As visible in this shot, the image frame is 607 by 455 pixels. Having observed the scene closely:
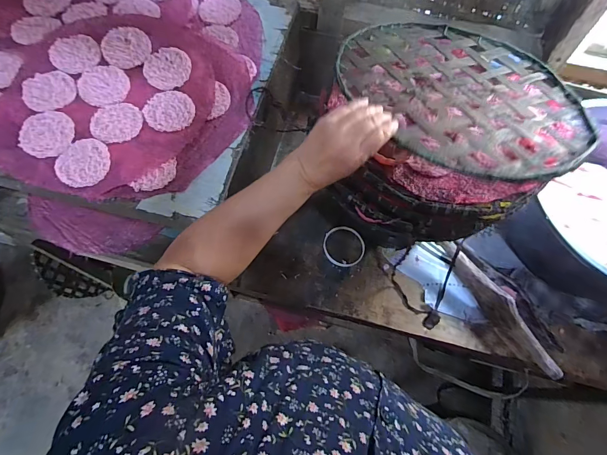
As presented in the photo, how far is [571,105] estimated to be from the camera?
19.20 inches

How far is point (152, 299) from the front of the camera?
32.3 centimetres

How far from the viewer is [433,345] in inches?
37.87

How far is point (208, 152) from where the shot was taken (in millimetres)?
550

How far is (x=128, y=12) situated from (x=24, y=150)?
322 mm

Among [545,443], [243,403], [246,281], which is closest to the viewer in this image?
[243,403]

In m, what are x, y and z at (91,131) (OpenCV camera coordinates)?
(-0.335, -0.151, 0.543)

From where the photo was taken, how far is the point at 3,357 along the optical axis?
130.8 cm

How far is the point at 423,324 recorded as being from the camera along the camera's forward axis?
689 mm

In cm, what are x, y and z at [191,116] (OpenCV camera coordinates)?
(-18.3, -18.2, 56.3)

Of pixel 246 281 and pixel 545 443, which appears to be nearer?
pixel 246 281

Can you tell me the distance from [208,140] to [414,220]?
34.3cm

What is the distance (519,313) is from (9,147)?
905 mm

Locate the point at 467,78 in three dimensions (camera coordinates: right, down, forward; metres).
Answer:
(0.241, -0.219, 0.505)

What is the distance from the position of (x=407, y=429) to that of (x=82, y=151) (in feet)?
1.866

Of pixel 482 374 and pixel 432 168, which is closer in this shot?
pixel 432 168

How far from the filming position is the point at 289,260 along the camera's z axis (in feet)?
2.374

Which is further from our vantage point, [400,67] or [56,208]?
[56,208]

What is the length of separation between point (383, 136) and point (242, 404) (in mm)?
283

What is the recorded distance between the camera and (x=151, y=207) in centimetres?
50.3

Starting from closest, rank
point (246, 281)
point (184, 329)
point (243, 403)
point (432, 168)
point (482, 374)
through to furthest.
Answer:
point (243, 403), point (184, 329), point (432, 168), point (246, 281), point (482, 374)

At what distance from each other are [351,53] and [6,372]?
1.645 m

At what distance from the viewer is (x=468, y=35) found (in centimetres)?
57.5
